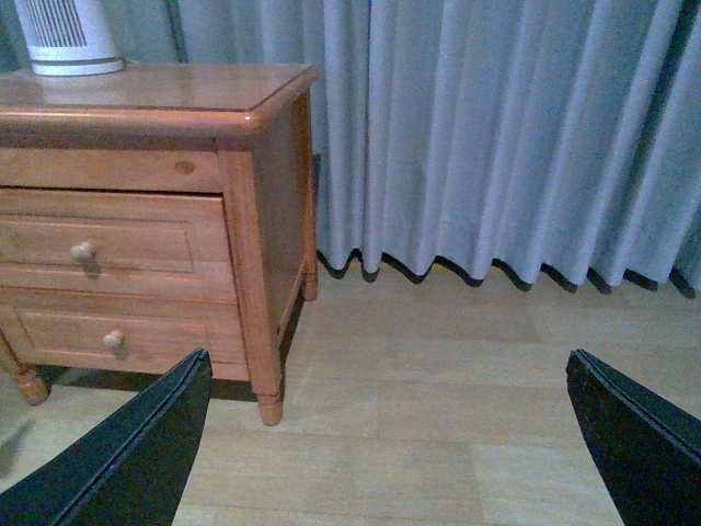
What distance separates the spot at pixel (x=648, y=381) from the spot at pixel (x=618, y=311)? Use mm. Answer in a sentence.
The segment joining the spot at pixel (x=648, y=381) and the spot at pixel (x=618, y=311) has a length of 229 mm.
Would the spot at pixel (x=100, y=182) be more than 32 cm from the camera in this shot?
yes
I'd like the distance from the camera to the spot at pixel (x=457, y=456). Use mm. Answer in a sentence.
In this image, the depth of the spot at pixel (x=457, y=456) is roughly 675 mm.
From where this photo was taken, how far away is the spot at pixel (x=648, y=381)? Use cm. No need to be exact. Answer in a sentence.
From the lens, the spot at pixel (x=648, y=381) is about 81 cm away.
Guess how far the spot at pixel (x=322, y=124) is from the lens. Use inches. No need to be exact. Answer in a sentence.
In this image, the depth of the spot at pixel (x=322, y=124) is roughly 37 in.
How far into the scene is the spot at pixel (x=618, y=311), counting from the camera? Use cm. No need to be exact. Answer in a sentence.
The estimated depth of the spot at pixel (x=618, y=311) from the camera is 100 cm.
